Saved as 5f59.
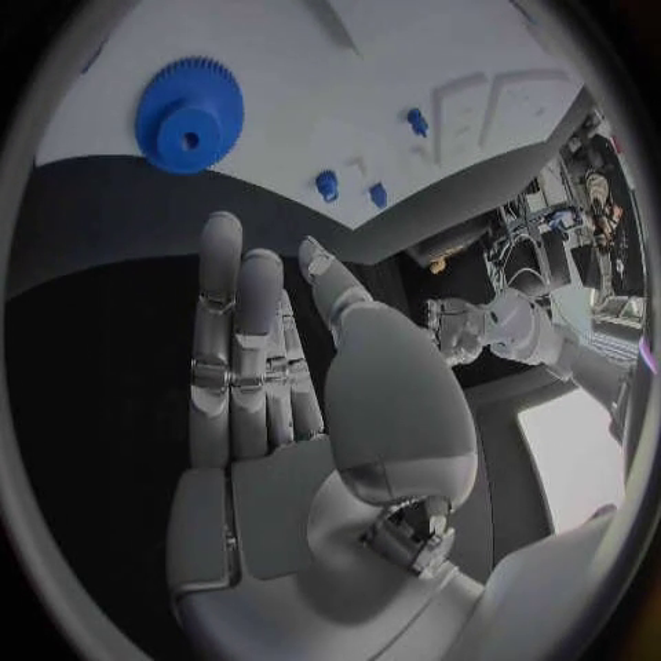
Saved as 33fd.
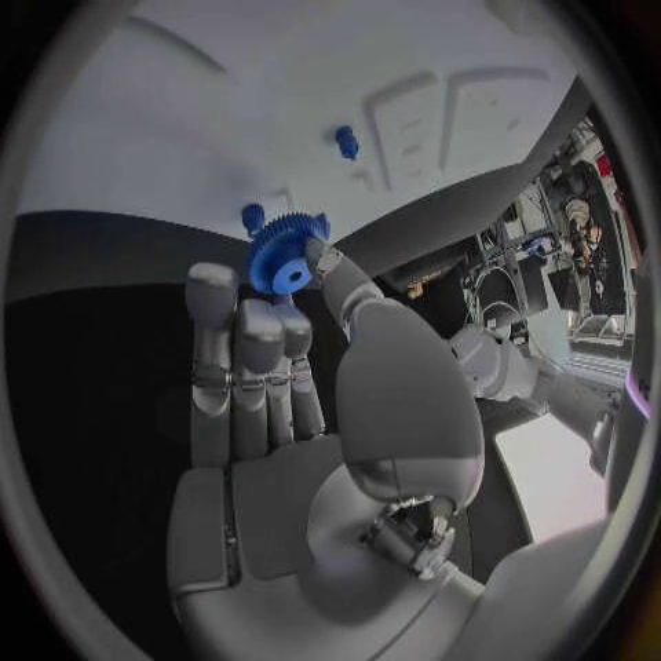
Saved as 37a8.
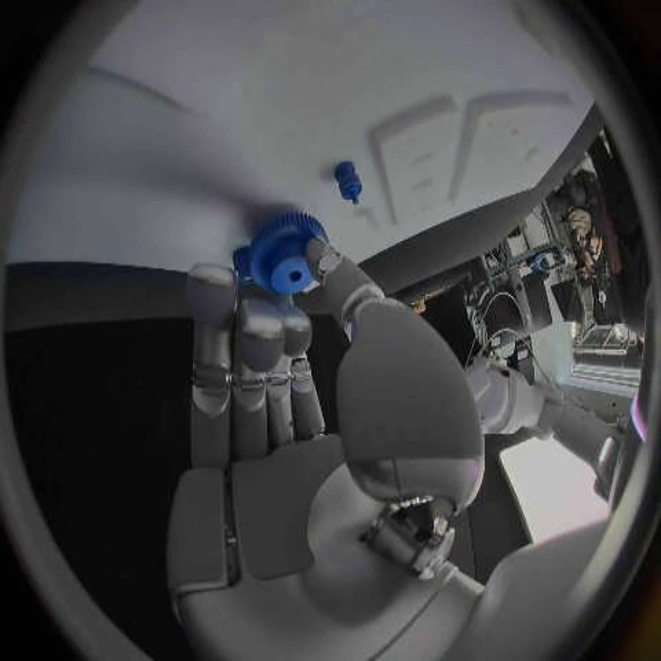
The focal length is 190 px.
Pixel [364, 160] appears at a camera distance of 0.1 metres.
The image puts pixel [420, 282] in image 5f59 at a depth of 2.3 metres.
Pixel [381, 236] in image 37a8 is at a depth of 0.2 metres.
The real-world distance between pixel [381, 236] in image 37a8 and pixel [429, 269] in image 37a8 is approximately 0.3 metres.
